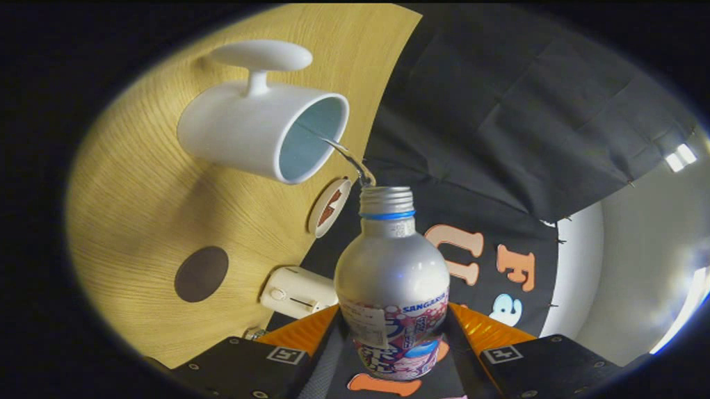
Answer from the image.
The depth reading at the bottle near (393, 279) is 9.6 centimetres.
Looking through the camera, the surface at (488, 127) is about 67.8 centimetres away.
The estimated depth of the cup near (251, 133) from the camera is 10.9 centimetres.
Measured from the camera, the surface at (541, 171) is 70.3 centimetres away.
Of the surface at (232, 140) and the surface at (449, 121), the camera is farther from the surface at (449, 121).
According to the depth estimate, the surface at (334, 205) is 67.4 centimetres from the camera.
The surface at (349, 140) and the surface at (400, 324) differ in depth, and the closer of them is the surface at (400, 324).
